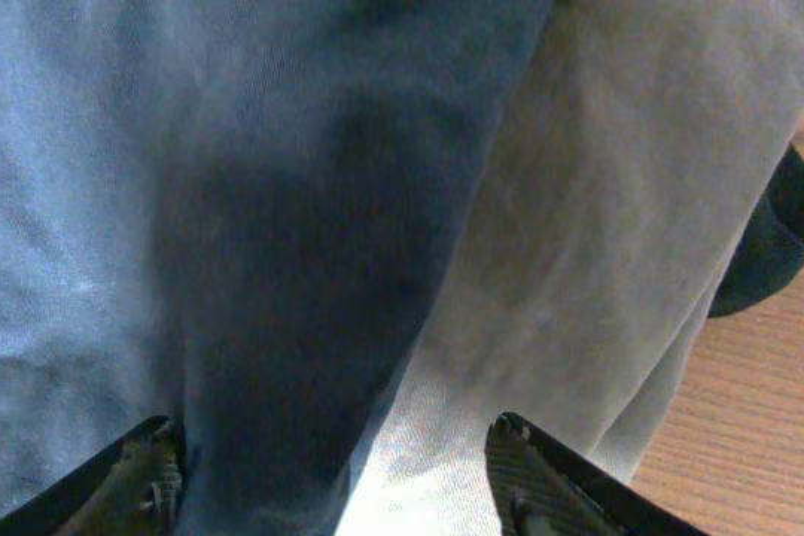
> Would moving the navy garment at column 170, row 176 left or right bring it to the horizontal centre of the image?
Right.
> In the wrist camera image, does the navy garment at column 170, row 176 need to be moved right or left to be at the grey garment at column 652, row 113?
Right.
